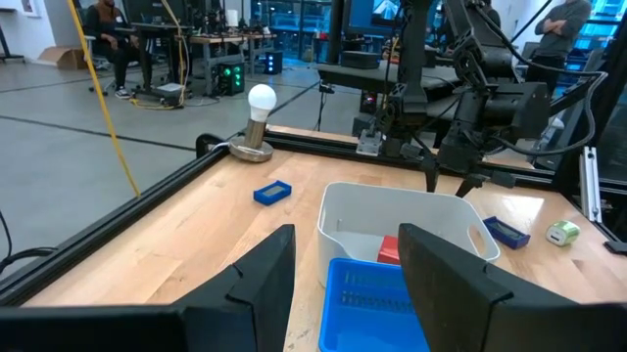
Sideways and up-down adjustment to point the claw at the blue ribbed basket at (370,323), in millimeters? Answer: 46 mm right; 198 mm down
fingertips to the blue ribbed basket at (370,323), forward component along the approach axis only, in millimeters? Answer: 162 mm
Along the gripper's pointing direction, would the red block at (388,252) lie beyond a 300 mm advance? (Y/N) Answer: N
If I wanted my jaws lined up with the red block at (388,252), how far would I slide sideways, in millimeters? Answer: 80 mm right
Where does the red block at (388,252) lie vertically with respect to the gripper's line of approach, according to the wrist camera, in millimeters? Answer: 169 mm down
